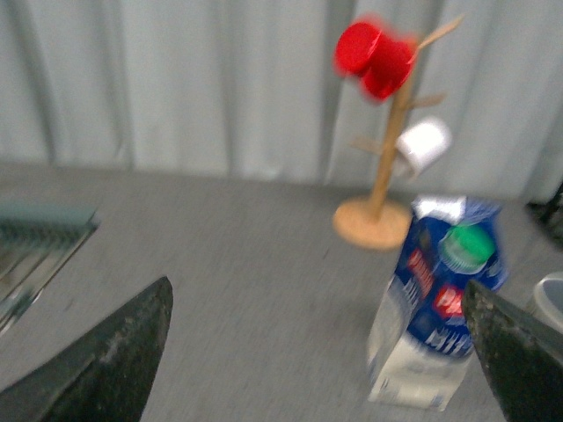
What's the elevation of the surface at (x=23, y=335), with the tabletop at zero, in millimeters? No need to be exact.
Roughly 0 mm
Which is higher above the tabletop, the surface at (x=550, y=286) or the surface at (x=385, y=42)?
The surface at (x=385, y=42)
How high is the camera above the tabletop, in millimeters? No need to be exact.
Roughly 353 mm
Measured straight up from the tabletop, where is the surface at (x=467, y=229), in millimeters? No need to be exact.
Roughly 197 mm
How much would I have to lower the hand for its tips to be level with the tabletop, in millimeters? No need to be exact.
Roughly 278 mm
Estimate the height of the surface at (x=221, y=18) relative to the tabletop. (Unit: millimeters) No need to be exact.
Roughly 272 mm
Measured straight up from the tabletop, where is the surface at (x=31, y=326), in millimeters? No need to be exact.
Roughly 0 mm
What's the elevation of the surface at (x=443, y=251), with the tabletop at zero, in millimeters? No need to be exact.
Roughly 189 mm
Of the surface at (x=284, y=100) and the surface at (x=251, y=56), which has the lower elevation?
The surface at (x=284, y=100)
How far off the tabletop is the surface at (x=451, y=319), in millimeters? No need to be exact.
Roughly 146 mm
